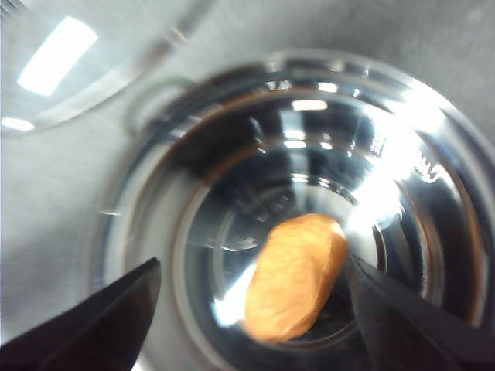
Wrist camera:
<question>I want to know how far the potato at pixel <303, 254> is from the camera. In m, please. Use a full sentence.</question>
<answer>The distance from the camera to the potato at pixel <303, 254> is 0.213 meters.</answer>
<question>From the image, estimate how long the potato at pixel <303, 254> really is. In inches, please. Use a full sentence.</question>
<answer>Physically, the potato at pixel <303, 254> is about 3.4 inches in length.</answer>
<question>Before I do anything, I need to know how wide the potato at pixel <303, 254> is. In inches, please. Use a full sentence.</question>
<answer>For the potato at pixel <303, 254>, the width is 1.9 inches.</answer>
